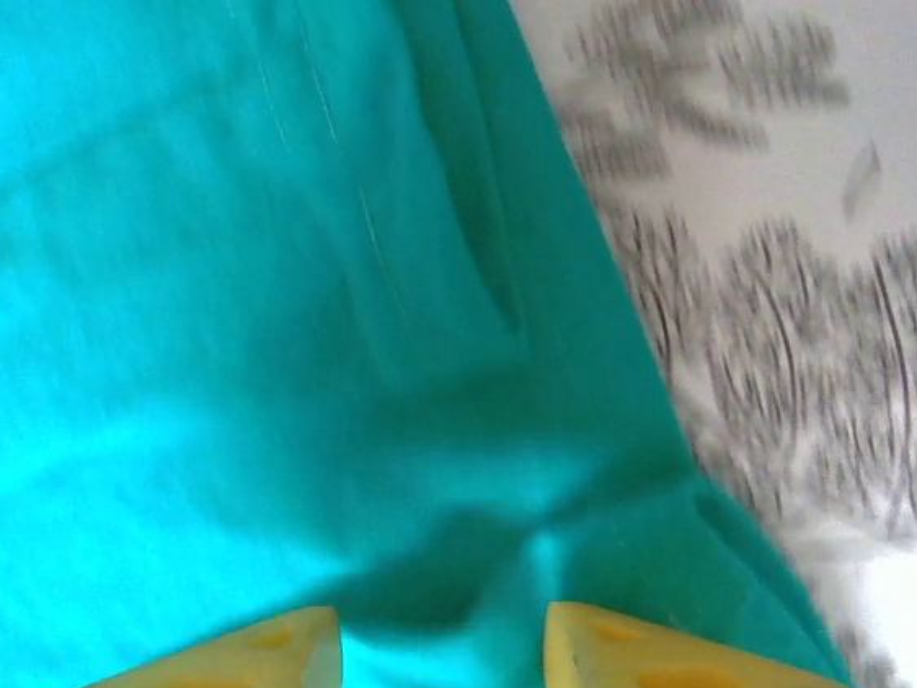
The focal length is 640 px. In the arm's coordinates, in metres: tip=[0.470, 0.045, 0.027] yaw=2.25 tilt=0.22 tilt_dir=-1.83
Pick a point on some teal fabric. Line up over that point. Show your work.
Teal fabric: pixel (235, 294)
Going straight down, the gripper lands at: (450, 596)
Offset right in the image ~ -0.031 m
Offset up in the image ~ 0.049 m
Image right, in the arm's axes = (cos(yaw), sin(yaw)) = (cos(2.25), sin(2.25)) = (-0.628, 0.778)
Image up, in the arm's axes = (-sin(yaw), cos(yaw)) = (-0.778, -0.628)
Move = offset right * image right + offset up * image up = -0.031 * (-0.628, 0.778) + 0.049 * (-0.778, -0.628) = (-0.019, -0.055) m
Target = tip + move = (0.470, 0.045) + (-0.019, -0.055) = (0.451, -0.010) m
Distance to move = sqrt((-0.019)**2 + (-0.055)**2) = 0.058 m
Lined up already (within 0.02 m)? 0.058 >= 0.02, so no
